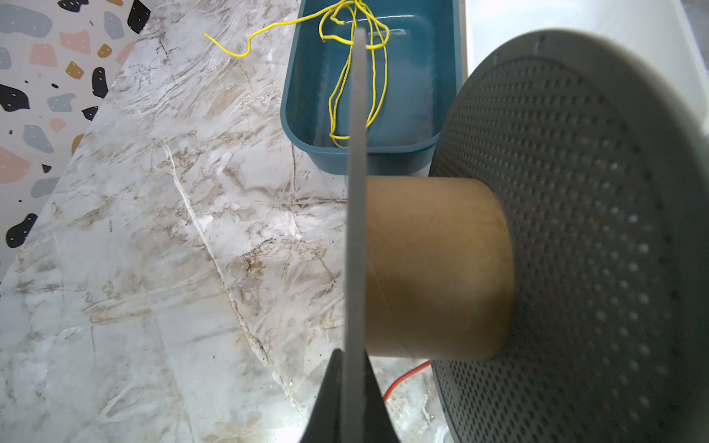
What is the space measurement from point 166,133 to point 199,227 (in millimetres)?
153

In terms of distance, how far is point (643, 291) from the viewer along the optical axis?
52 millimetres

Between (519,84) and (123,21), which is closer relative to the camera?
(519,84)

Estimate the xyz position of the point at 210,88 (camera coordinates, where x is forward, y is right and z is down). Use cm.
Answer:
(35.6, -19.7, -17.5)

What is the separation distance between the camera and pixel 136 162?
0.337 m

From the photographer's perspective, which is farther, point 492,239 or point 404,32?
point 404,32

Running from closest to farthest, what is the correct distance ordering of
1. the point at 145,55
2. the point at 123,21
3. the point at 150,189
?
the point at 150,189
the point at 145,55
the point at 123,21

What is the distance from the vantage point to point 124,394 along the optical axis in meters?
0.246

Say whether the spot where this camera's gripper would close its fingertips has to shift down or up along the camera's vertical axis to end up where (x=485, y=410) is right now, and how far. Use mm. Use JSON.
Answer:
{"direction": "down", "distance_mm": 25}

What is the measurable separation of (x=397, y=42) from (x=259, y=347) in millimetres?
367

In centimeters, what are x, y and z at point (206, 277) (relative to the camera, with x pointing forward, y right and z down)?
(26.9, -15.3, 5.9)

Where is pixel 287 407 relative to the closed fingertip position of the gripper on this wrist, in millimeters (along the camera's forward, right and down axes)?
(125, -53, 105)

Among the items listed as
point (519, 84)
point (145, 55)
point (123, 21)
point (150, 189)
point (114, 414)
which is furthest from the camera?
point (123, 21)

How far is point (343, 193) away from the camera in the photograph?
272 millimetres

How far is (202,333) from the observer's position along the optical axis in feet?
0.825

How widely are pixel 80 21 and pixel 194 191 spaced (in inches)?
14.66

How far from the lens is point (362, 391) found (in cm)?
5.5

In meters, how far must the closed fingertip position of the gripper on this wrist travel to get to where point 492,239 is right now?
0.072

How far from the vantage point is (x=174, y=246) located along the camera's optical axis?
28.7 centimetres

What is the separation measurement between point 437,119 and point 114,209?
1.332 feet

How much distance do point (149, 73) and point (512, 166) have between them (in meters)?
0.514

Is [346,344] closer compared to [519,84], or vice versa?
[346,344]

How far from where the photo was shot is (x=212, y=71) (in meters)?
0.366

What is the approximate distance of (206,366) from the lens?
0.792 ft

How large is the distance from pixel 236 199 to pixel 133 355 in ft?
0.595

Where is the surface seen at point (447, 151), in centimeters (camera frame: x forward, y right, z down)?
(15.0, 5.9, -3.8)

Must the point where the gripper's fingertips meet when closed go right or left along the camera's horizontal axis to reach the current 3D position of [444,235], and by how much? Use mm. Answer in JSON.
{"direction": "right", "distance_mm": 40}
